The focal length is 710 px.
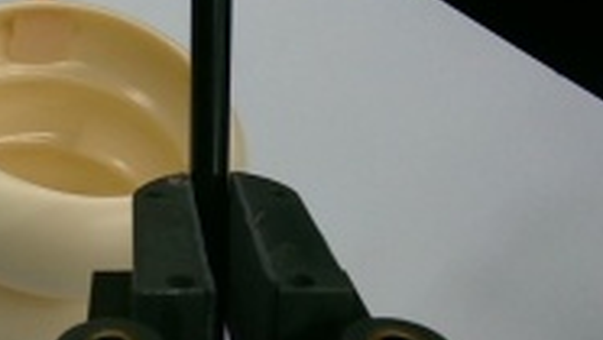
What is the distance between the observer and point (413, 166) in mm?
395

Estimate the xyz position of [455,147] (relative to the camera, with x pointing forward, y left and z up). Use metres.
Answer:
(0.423, -0.083, 0.013)

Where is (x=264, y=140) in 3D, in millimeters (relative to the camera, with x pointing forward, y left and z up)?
(364, 20, 15)

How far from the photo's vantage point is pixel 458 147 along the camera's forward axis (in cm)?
42.4

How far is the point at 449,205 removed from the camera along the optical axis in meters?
0.383

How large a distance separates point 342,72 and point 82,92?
22.4 centimetres

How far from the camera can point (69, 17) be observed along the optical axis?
8.50 inches

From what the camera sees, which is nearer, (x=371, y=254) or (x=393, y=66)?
(x=371, y=254)

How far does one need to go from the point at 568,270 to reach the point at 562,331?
43mm

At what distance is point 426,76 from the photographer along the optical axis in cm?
46.7

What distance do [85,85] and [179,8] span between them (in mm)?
202

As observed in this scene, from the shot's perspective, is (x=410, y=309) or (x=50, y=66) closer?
(x=50, y=66)

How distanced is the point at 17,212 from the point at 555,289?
0.286 m

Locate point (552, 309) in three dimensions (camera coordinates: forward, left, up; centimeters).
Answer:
(35.8, -11.4, -6.6)

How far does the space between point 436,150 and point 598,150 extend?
0.396 feet

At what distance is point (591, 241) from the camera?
0.408m

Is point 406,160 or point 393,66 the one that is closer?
point 406,160

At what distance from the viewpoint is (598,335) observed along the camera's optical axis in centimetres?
35.7

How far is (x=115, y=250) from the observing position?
165mm

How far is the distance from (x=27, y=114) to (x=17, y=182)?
8.4cm

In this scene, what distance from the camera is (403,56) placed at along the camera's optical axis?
1.555 ft

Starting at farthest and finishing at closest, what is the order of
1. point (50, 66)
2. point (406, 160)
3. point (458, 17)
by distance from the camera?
point (458, 17) > point (406, 160) > point (50, 66)

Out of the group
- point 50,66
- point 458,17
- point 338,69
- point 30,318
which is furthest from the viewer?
point 458,17
